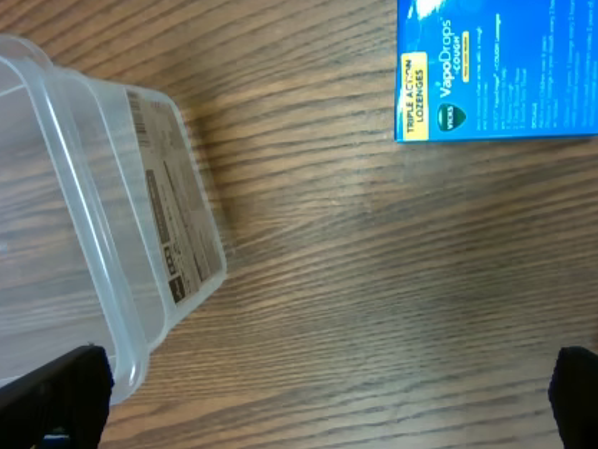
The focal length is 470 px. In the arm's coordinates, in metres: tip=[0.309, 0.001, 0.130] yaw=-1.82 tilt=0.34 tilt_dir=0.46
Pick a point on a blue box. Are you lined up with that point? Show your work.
Blue box: at (502, 75)
Going straight down, the gripper lands at: (388, 226)
Error right in the image ~ 0.044 m
Error up in the image ~ 0.069 m
Image right, in the arm's axes = (cos(yaw), sin(yaw)) = (cos(-1.82), sin(-1.82)) = (-0.247, -0.969)
Image up, in the arm's axes = (-sin(yaw), cos(yaw)) = (0.969, -0.247)
Move = error right * image right + error up * image up = 0.044 * (-0.247, -0.969) + 0.069 * (0.969, -0.247) = (0.056, -0.060) m
New position = tip + move = (0.309, 0.001) + (0.056, -0.060) = (0.365, -0.059) m
Length of the move = sqrt(0.056**2 + (-0.060)**2) = 0.082 m
Lined up (within 0.02 m)? 0.082 >= 0.02, so no
